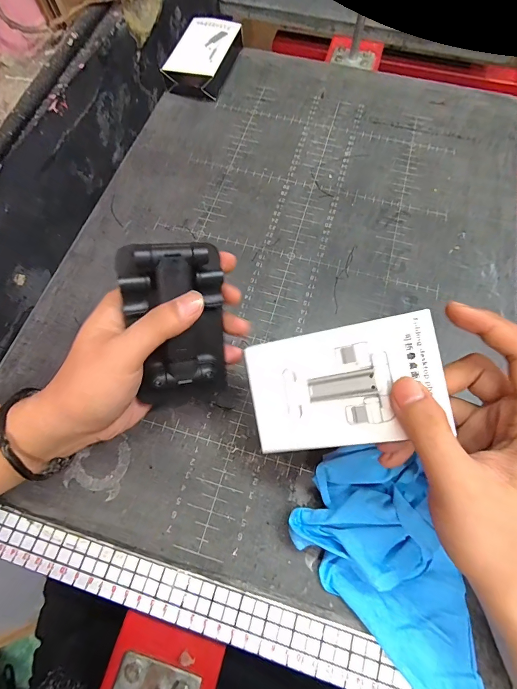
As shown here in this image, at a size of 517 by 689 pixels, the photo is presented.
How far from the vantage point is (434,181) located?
394mm

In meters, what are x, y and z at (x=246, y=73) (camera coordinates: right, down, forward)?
(-0.016, -0.366, 0.463)

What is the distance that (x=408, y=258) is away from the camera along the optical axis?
13.97 inches

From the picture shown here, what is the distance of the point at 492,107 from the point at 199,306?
48.9 cm

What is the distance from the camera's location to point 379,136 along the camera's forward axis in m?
0.42

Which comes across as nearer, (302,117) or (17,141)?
(302,117)

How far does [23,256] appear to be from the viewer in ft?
2.12

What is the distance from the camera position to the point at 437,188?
0.39 m

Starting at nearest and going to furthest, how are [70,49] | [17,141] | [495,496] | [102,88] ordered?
[495,496], [17,141], [70,49], [102,88]

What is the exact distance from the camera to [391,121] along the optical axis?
42.8 centimetres

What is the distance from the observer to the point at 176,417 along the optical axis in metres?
0.29

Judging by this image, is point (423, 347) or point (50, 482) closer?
point (423, 347)

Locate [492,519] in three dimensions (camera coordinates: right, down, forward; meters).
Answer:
(0.110, 0.082, 0.161)

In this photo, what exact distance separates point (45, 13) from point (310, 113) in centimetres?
61.7

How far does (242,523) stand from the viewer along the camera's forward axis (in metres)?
0.27

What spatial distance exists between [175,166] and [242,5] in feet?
1.16

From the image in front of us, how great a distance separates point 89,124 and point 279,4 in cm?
42.9

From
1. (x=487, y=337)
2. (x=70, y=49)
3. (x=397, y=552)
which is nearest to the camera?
(x=487, y=337)

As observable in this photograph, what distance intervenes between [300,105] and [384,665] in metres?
0.56

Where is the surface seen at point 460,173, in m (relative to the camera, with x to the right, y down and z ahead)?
(0.234, -0.197, 0.397)

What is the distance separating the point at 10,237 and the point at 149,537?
606mm

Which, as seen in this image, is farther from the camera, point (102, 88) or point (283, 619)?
point (102, 88)

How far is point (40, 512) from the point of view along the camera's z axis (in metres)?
0.27
